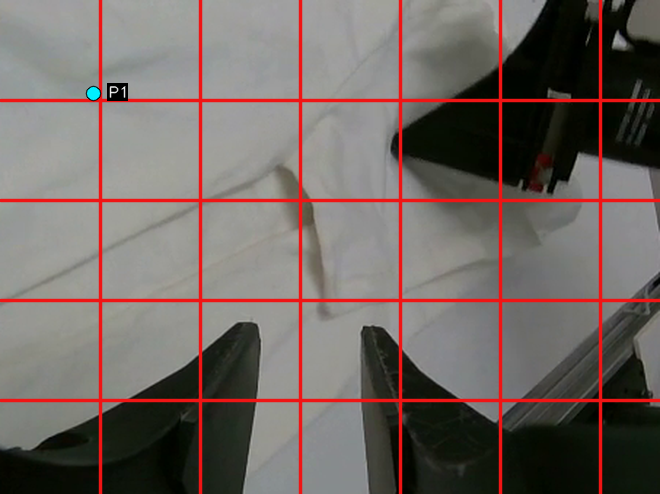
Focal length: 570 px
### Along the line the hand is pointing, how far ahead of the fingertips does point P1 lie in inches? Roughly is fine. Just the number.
5

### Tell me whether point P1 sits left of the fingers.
Yes

